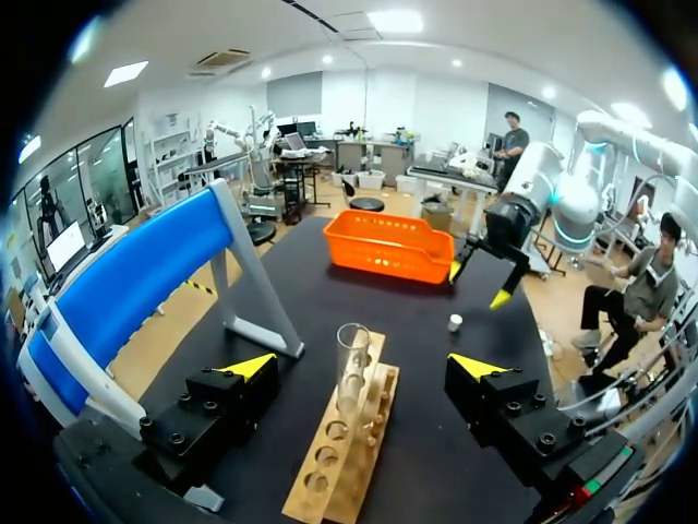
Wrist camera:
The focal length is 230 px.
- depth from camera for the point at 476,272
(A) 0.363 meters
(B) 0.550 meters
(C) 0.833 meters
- (B)
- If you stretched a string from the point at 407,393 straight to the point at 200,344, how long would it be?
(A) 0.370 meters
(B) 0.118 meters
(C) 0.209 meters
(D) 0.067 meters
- (A)
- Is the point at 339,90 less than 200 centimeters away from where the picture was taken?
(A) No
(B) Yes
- (A)
